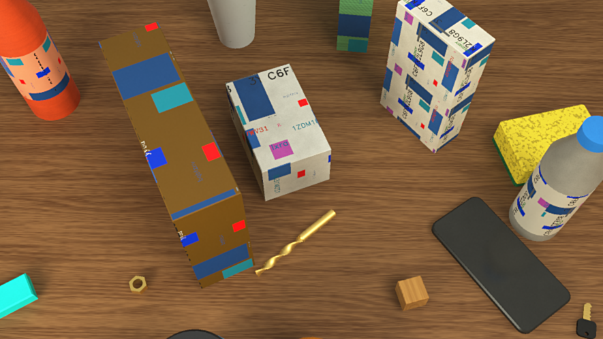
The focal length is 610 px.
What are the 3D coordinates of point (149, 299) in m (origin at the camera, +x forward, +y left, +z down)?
(0.628, 0.156, 0.133)

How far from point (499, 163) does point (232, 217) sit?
1.124 ft

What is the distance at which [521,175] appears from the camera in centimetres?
66.9

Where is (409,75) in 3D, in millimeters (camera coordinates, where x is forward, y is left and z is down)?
(663, -118, -103)

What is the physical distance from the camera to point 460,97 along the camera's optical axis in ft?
2.074

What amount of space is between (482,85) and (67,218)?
52.0 centimetres

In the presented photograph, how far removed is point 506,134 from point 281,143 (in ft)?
0.837

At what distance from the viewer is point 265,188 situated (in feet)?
2.160

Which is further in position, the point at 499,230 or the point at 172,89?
the point at 499,230

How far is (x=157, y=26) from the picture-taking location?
59.8 centimetres

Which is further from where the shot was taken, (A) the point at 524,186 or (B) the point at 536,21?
(B) the point at 536,21

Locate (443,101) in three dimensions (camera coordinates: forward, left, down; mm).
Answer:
(639, -149, -71)

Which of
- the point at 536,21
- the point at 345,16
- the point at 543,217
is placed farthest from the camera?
the point at 536,21

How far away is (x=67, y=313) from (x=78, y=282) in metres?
0.034

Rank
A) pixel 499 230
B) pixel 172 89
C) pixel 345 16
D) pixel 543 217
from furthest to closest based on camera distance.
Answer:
pixel 345 16
pixel 499 230
pixel 543 217
pixel 172 89

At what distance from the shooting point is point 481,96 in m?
0.757

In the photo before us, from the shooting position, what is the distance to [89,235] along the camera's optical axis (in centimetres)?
66.4

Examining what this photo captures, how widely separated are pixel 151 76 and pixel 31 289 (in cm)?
25.4

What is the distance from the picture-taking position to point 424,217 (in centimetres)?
67.3

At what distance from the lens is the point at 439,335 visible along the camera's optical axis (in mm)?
608

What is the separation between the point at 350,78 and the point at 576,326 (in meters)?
0.382

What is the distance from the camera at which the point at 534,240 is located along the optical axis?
0.658 meters
